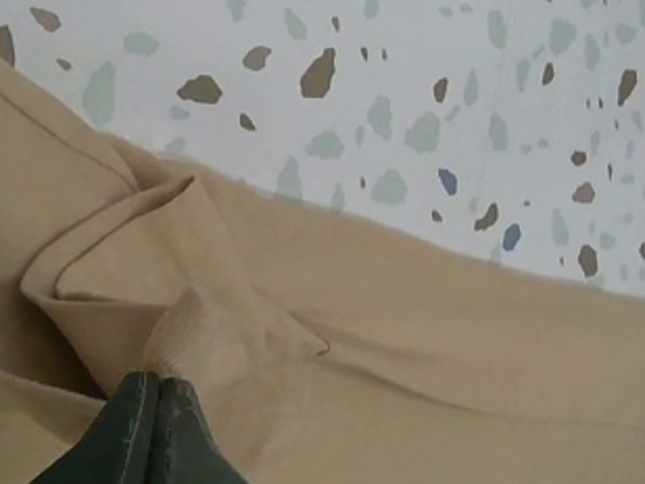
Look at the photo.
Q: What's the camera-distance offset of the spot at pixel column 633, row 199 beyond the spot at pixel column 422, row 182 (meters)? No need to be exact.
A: 0.12
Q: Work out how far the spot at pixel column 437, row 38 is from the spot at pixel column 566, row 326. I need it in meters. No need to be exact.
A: 0.18
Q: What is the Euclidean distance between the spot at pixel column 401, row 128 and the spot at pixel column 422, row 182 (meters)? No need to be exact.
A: 0.03
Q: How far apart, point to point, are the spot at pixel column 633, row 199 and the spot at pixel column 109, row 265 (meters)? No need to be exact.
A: 0.35
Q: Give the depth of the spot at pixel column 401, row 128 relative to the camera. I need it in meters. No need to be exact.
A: 0.37
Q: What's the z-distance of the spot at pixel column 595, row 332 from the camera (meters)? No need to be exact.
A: 0.48
